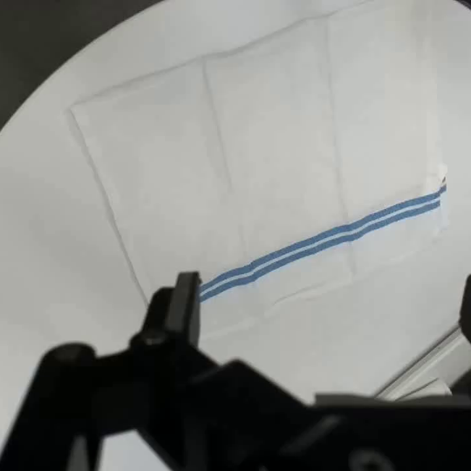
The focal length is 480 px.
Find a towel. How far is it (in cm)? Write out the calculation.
Position in the image: (262, 148)
Edges: (117, 228), (434, 118)
Span in the image = √((434 − 117)² + (228 − 118)²) = 336 px
True span ≈ 39.8 cm
Depth = focal length × true span ÷ span in the image = 480 × 39.8 ÷ 336 = 56.9 cm
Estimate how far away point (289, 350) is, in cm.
65.2
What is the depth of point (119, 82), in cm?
47.2
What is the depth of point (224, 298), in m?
0.591
